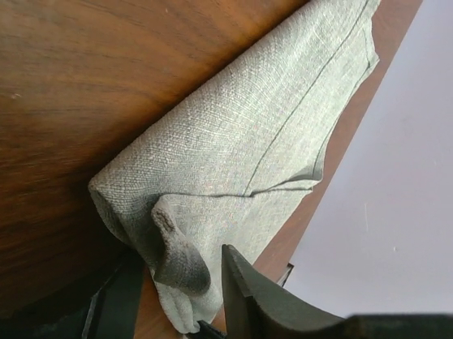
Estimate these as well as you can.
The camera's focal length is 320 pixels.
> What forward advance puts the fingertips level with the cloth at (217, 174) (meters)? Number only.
0.047
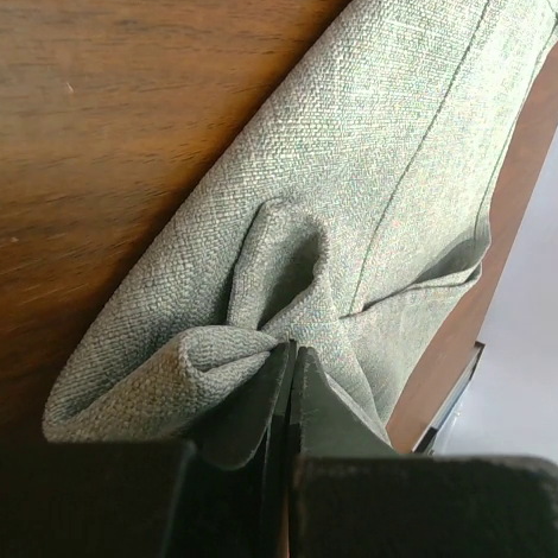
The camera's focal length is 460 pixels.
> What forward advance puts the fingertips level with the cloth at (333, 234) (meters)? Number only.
0.028
